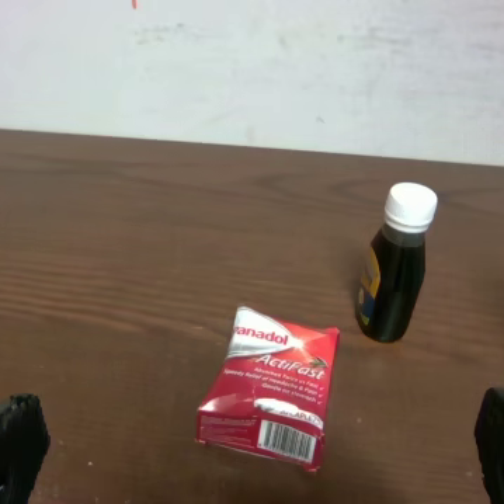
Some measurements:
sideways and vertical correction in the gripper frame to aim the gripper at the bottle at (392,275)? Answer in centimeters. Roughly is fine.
9 cm right; 7 cm down
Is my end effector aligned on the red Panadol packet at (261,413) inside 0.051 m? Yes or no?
no
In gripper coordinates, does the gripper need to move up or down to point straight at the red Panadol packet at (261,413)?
down
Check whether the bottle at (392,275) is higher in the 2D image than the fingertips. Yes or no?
yes
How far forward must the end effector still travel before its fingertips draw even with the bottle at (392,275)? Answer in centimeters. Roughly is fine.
19 cm
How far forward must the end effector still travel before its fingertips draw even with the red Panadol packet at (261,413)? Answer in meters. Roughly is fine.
0.11 m
